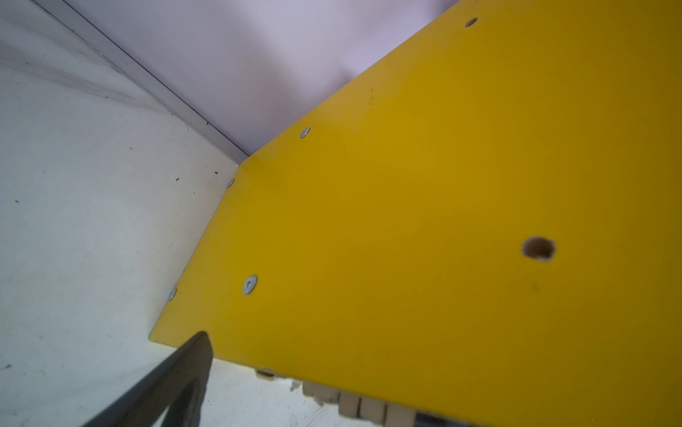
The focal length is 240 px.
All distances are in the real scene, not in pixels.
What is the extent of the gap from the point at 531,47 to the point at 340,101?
12.4 cm

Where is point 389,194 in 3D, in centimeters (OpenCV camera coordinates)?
(2.3, -0.6, 10.1)

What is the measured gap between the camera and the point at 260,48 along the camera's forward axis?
23.4 centimetres

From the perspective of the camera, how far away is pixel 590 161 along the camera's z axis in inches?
2.38

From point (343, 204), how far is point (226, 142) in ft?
0.87

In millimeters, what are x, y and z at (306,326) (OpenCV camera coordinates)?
(-11, 43, 95)

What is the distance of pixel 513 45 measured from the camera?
0.10m

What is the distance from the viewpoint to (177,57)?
255mm

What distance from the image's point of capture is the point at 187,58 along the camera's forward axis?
0.25 m

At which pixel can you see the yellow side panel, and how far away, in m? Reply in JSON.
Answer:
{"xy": [406, 221], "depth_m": 0.088}

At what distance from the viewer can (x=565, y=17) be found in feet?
0.29

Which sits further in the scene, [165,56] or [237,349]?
[165,56]

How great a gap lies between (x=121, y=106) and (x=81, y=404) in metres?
0.23

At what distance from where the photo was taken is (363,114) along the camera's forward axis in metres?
0.15

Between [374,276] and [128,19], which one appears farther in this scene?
[128,19]

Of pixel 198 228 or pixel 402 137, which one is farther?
pixel 198 228

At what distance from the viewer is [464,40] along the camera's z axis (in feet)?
0.40

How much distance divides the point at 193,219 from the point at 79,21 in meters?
0.20
